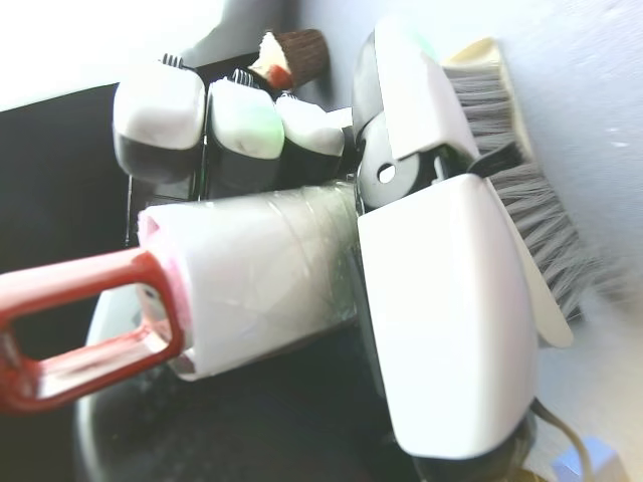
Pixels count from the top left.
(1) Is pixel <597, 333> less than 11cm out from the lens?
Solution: No
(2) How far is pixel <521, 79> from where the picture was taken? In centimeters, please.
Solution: 18.5cm
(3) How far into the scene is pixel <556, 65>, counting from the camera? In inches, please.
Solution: 6.6in
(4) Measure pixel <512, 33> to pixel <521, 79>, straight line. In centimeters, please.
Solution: 2.7cm
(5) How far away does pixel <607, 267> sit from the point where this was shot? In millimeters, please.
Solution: 181mm
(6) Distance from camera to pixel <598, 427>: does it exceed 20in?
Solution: No
